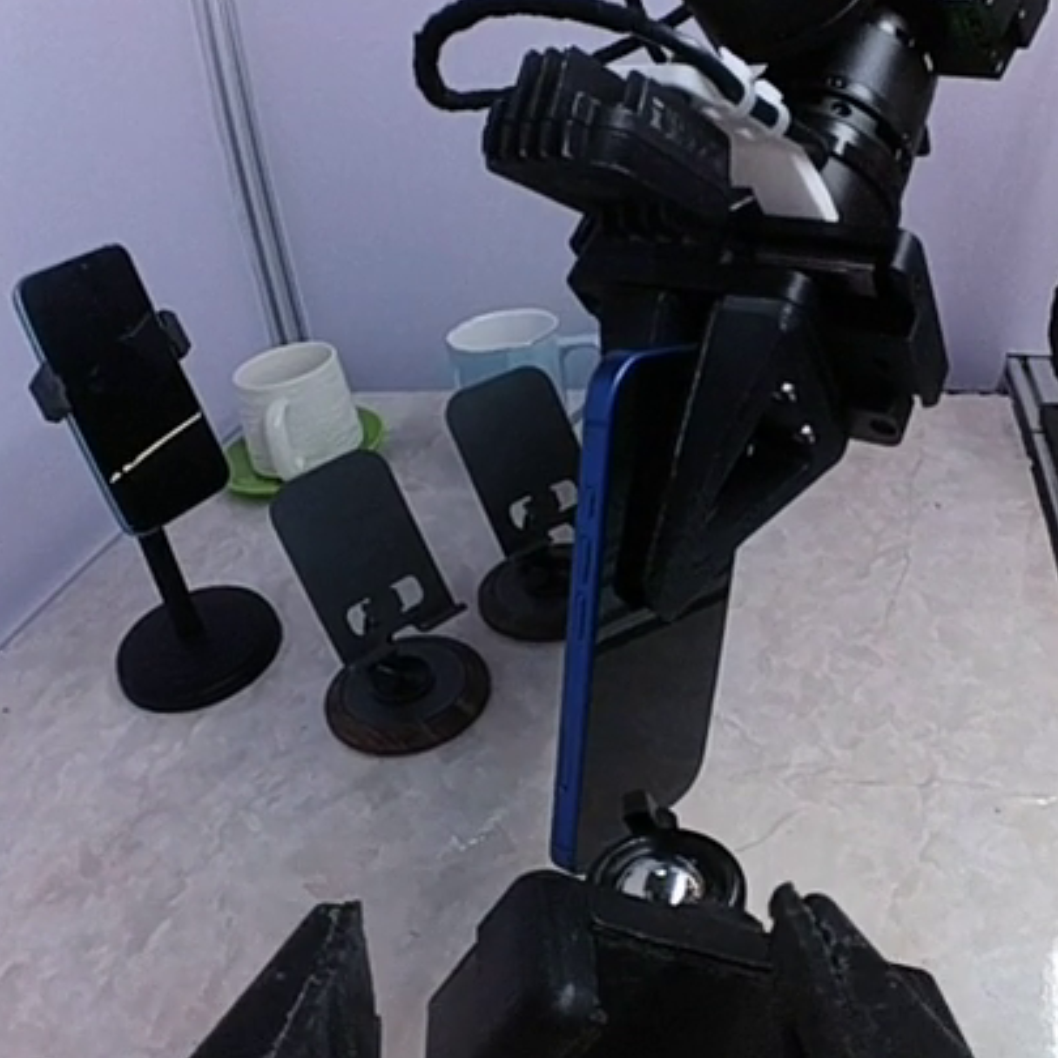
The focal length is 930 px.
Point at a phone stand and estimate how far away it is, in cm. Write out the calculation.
Pixel: (403, 693)
Edges: (320, 468), (427, 748)
Size in the image = √((427 - 320)² + (748 - 468)²) = 300 px
Physical size ≈ 15.4 cm
Depth = focal length · physical size / size in the image = 930 · 15.4 / 300 = 47.7 cm
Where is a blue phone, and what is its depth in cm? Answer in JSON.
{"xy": [641, 672], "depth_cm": 24.0}
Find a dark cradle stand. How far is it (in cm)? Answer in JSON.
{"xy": [205, 641], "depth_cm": 54.7}
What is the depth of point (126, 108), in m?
0.72
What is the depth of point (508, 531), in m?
0.52
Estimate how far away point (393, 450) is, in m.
0.78
